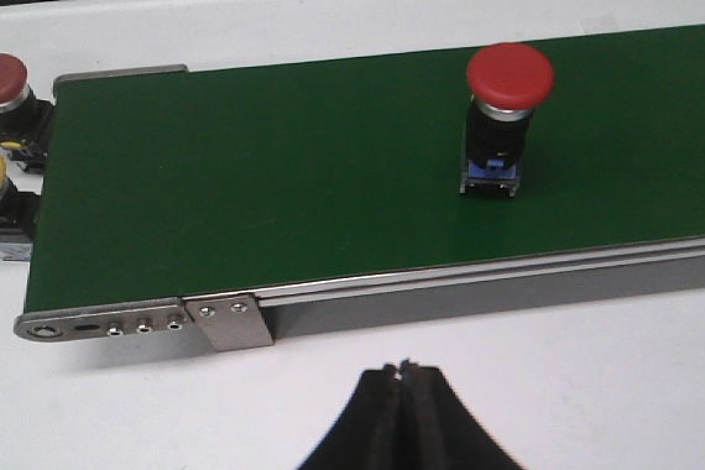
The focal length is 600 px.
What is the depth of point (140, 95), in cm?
35.7
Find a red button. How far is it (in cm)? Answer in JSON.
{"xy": [510, 74], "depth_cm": 26.7}
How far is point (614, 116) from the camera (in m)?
0.355
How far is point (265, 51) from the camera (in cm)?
47.0
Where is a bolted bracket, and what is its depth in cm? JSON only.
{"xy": [231, 322], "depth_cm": 32.3}
